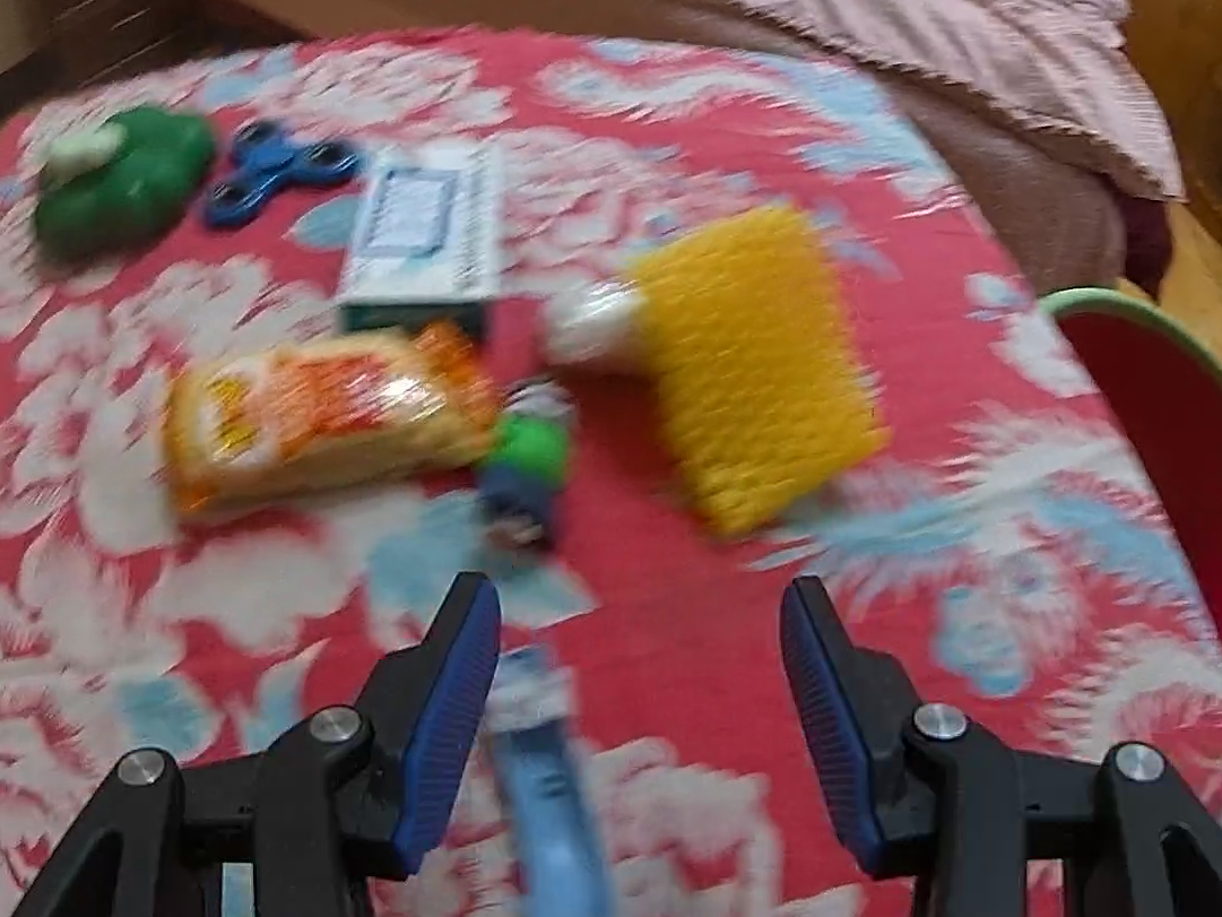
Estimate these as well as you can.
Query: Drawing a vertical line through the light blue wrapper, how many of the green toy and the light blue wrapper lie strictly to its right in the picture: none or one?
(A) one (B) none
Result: B
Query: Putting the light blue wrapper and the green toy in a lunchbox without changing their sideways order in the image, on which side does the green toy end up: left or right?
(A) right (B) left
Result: B
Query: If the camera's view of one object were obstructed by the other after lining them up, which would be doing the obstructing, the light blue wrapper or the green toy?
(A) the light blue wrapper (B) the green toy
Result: A
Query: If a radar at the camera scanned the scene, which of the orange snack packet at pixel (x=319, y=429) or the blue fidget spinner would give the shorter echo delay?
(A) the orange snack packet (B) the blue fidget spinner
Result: A
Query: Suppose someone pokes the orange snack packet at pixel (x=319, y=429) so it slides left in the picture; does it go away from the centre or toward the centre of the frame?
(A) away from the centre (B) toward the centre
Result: A
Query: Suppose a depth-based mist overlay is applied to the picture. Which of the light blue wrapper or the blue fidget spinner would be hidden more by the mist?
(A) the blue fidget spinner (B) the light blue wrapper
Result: A
